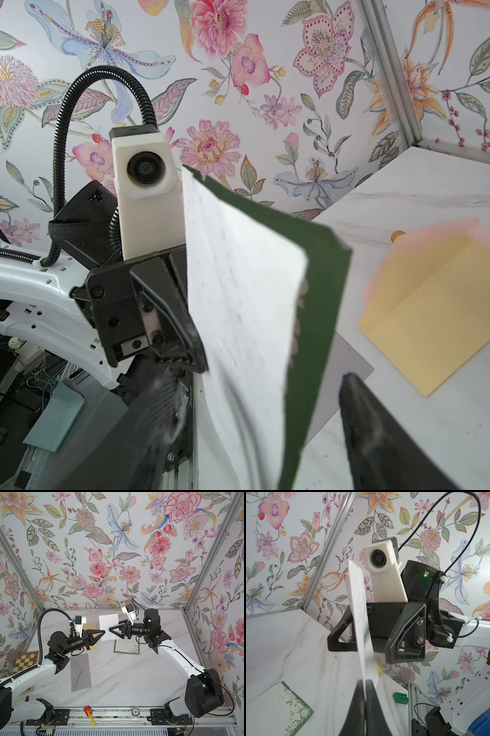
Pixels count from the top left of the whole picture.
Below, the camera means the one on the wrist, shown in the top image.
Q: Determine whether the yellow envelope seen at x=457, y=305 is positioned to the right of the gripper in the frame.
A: yes
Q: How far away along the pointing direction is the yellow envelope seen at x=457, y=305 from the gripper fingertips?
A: 242 mm
